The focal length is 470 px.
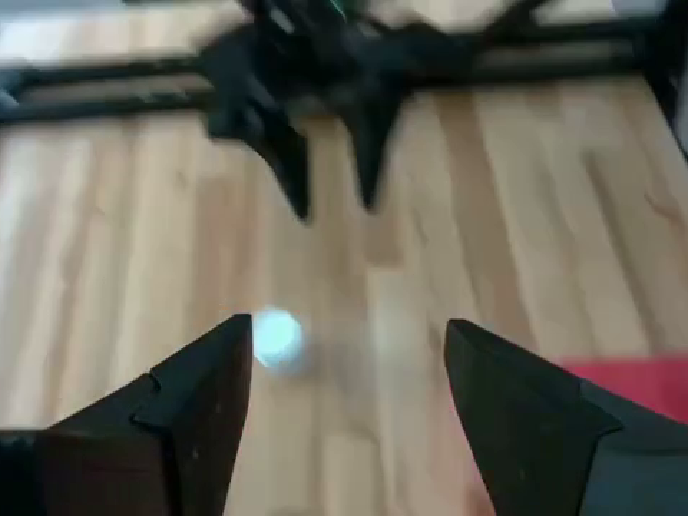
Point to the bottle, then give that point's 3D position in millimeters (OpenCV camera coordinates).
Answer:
(275, 340), at (-48, 58, 324)

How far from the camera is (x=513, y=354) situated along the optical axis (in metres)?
0.088

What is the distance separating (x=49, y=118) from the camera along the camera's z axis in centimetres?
50.8

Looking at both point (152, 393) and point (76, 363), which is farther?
point (76, 363)

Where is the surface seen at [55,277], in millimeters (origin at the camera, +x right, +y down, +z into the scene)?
(-277, 19, 426)

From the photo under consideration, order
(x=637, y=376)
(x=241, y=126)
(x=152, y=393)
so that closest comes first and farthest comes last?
(x=152, y=393)
(x=241, y=126)
(x=637, y=376)

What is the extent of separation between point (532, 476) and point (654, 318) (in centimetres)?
40.0

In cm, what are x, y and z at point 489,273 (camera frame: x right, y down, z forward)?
(12.9, 1.4, 42.2)

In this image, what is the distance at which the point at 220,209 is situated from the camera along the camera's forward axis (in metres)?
0.457

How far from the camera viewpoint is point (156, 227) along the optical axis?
449 millimetres

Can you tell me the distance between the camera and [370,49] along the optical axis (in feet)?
0.884

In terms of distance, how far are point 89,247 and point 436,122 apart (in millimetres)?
377

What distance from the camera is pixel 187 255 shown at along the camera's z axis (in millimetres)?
434

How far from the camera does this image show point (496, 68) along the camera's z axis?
1.682 feet

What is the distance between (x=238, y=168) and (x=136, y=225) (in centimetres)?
11.8

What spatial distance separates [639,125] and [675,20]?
9.7 centimetres

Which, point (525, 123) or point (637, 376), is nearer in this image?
point (637, 376)

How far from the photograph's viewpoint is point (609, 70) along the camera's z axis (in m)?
0.520
